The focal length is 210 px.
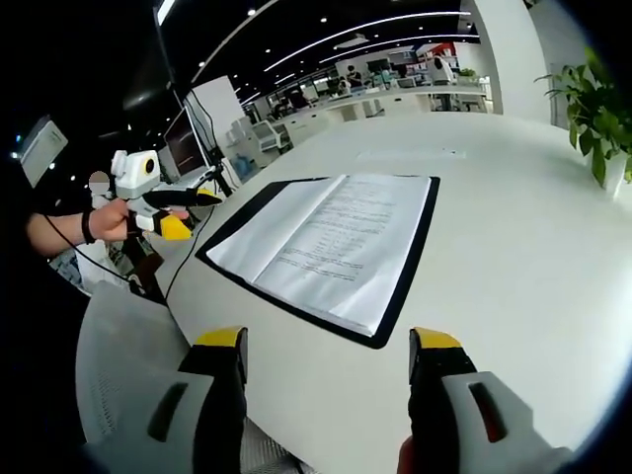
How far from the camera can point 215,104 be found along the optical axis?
3.364m

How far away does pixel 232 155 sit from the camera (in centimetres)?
382.3

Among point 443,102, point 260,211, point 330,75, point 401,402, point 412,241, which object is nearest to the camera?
point 401,402

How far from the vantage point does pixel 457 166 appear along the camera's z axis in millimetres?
350

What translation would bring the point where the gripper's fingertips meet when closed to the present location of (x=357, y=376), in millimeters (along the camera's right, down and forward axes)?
(26, 59, 31)

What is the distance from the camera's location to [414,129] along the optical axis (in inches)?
23.94

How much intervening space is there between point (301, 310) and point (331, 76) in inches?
230.44

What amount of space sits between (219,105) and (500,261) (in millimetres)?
5092

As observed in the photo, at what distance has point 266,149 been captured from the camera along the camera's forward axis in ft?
10.614

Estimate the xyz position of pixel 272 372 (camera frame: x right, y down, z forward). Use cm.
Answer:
(-5.5, 13.8, 18.4)

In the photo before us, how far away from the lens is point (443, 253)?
221 millimetres

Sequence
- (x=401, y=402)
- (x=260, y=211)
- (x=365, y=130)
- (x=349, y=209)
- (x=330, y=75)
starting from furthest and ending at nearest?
1. (x=330, y=75)
2. (x=365, y=130)
3. (x=260, y=211)
4. (x=349, y=209)
5. (x=401, y=402)

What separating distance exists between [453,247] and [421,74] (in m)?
5.036

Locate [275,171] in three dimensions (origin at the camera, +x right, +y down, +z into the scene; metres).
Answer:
(-0.179, -0.256, 0.718)

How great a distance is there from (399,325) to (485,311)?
0.297 feet

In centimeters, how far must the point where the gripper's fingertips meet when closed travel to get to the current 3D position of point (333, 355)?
7.4

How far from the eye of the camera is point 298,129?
2.703 m

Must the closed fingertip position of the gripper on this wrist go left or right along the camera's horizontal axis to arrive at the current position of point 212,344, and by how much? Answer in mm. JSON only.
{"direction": "left", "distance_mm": 57}

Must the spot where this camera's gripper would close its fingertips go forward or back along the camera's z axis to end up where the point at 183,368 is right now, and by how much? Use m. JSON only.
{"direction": "back", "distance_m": 0.067}

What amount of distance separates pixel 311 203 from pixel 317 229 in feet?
0.312

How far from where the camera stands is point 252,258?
1.107 feet

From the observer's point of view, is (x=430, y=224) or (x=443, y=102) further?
(x=443, y=102)

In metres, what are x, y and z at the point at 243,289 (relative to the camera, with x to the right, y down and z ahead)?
(-0.124, 0.074, 0.297)

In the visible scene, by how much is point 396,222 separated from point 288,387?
0.246 metres

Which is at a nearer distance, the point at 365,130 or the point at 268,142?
the point at 365,130

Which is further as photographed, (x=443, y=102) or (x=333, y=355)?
(x=443, y=102)

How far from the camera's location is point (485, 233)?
213 mm
